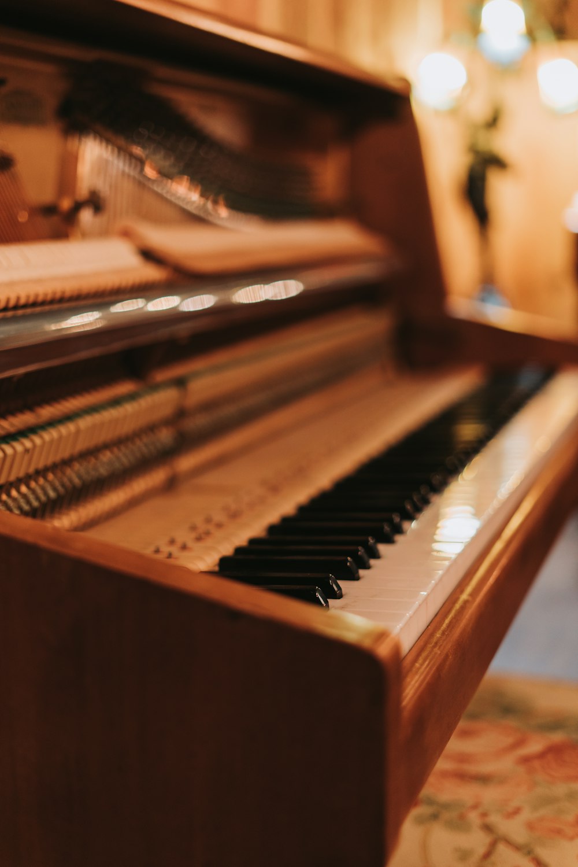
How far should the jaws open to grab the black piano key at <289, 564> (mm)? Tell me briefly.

9 mm wide.

